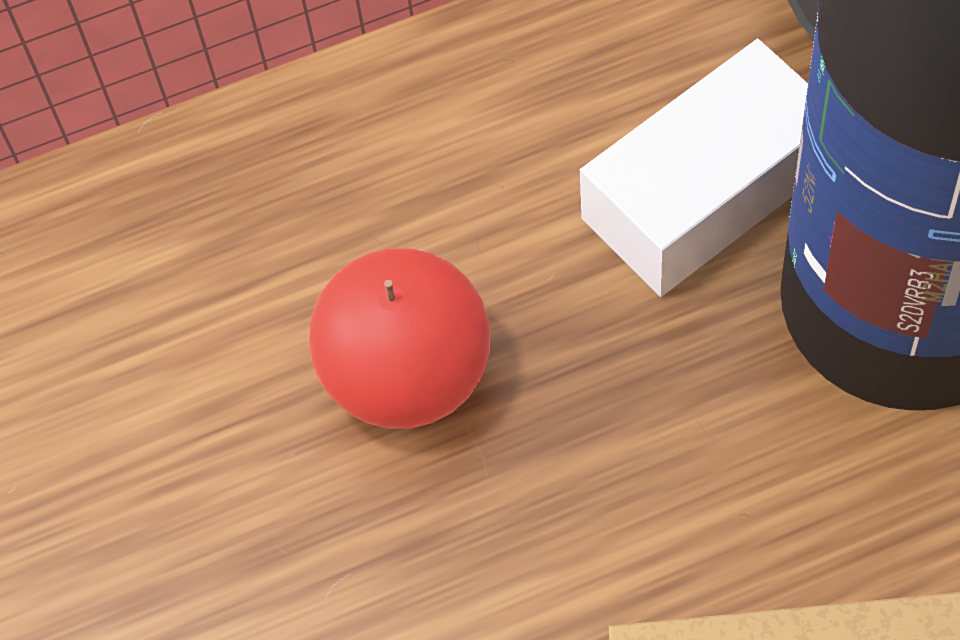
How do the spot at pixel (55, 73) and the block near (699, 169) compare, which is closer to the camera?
The block near (699, 169) is the nearer one.
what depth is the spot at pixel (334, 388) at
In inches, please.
Estimated at 26 inches.
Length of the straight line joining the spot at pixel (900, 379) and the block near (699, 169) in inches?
It comes to 4 inches.
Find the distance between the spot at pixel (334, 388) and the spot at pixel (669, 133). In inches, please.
Straight line: 6 inches.
